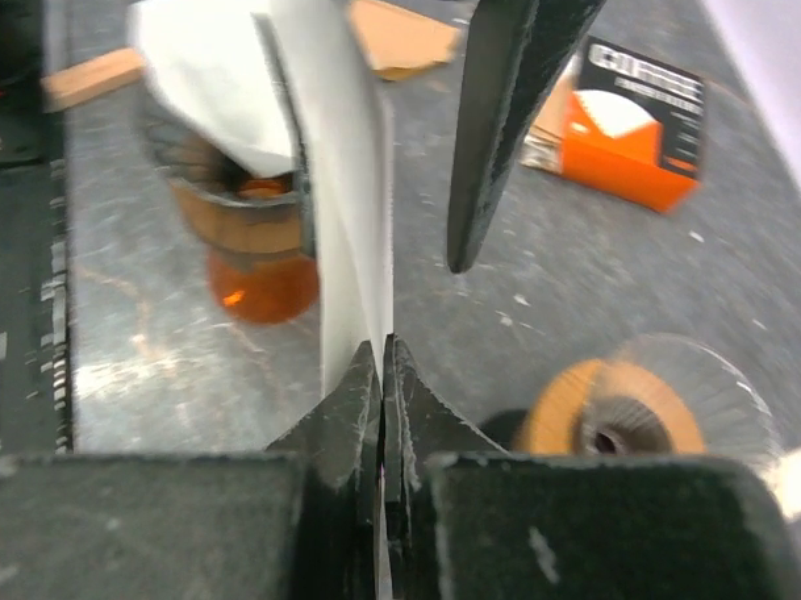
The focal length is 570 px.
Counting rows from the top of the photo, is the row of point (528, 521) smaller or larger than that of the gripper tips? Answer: Larger
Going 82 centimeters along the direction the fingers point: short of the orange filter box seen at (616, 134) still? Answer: No
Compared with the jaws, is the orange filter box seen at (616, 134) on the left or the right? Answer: right
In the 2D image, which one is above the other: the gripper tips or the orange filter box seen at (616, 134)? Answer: The orange filter box seen at (616, 134)
